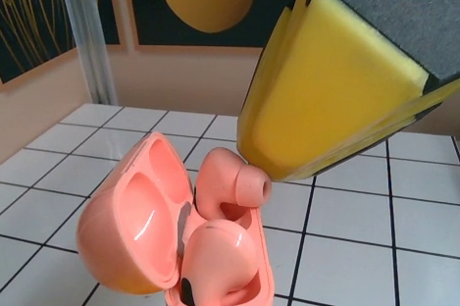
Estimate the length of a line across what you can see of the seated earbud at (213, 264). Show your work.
Physical size: about 1.4 cm
Endpoints: (181, 264), (256, 264)
Size in pixels = 256 - 181 = 75 px
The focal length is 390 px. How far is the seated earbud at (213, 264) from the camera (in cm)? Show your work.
Distance from the camera = focal length * physical size / size in pixels = 390 * 1.4 / 75 = 7.3 cm
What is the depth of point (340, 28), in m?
0.09
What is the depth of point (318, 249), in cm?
44.0
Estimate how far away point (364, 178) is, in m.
0.54
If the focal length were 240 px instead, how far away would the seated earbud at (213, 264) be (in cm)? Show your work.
Distance from the camera = focal length * physical size / size in pixels = 240 * 1.4 / 75 = 4.5 cm
